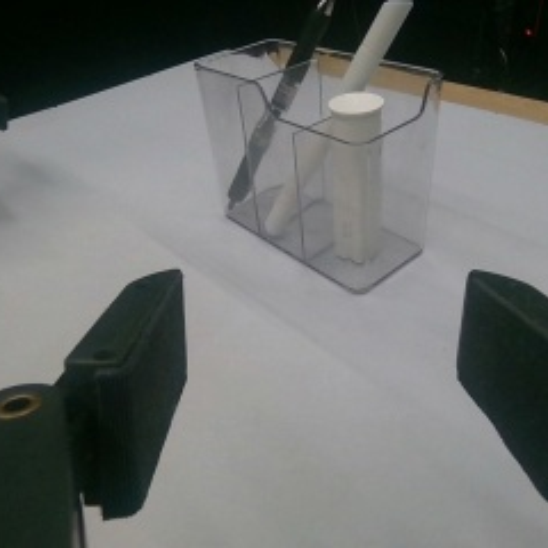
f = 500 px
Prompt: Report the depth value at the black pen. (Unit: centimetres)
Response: 27.6 centimetres

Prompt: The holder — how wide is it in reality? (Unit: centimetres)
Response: 12.9 centimetres

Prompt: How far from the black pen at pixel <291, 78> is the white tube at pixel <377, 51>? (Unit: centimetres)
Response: 5.1 centimetres

